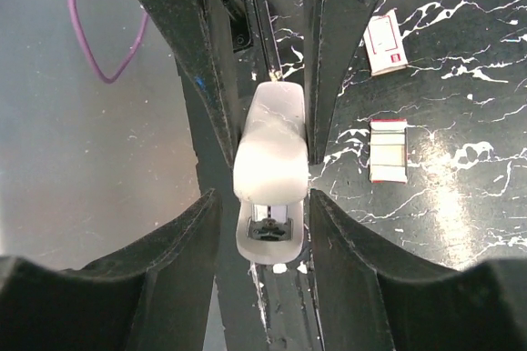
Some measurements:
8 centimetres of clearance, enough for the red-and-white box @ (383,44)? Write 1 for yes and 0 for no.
1
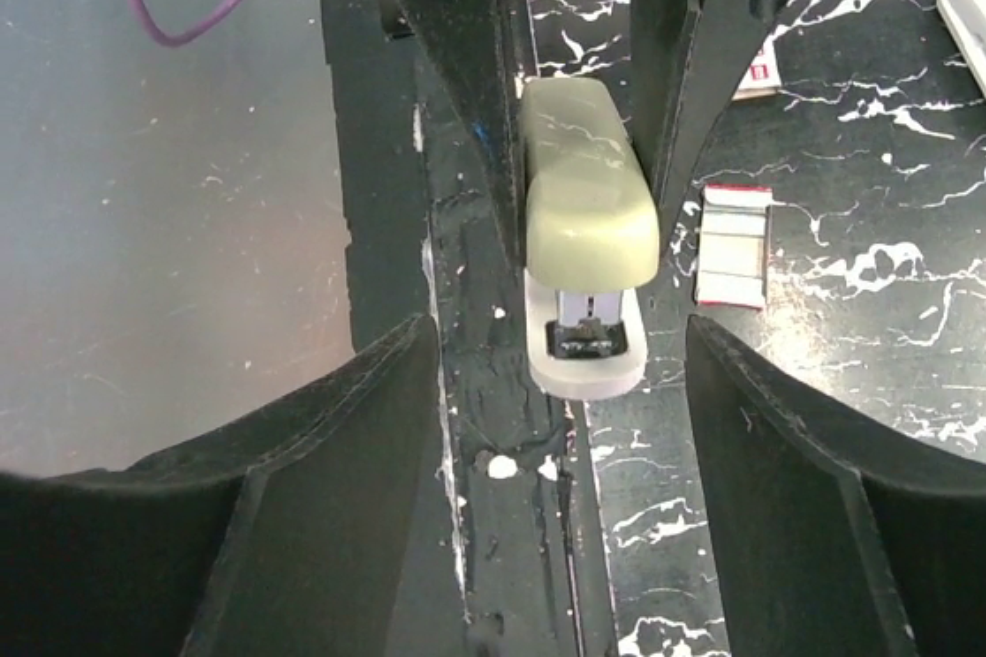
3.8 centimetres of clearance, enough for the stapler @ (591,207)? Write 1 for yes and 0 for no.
1
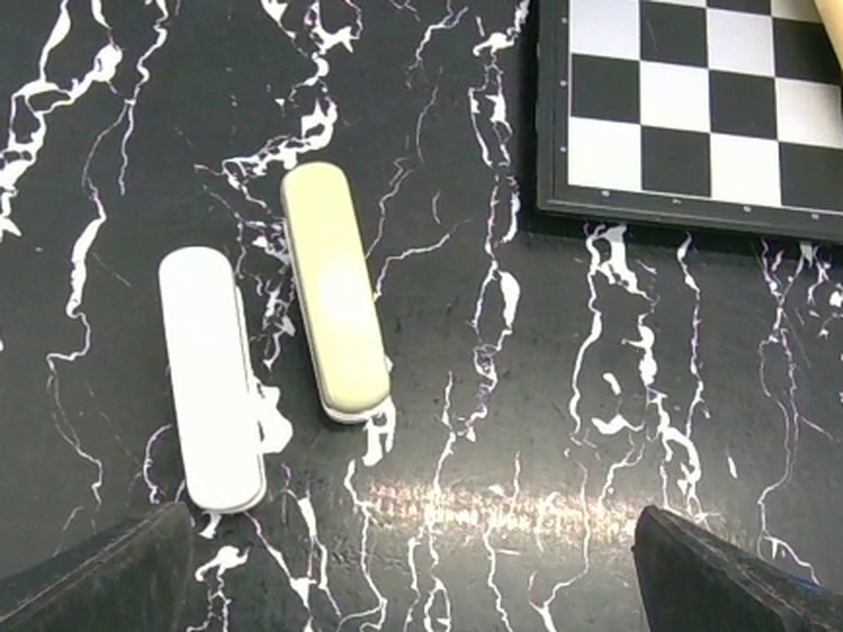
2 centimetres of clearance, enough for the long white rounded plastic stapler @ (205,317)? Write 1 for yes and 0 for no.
0
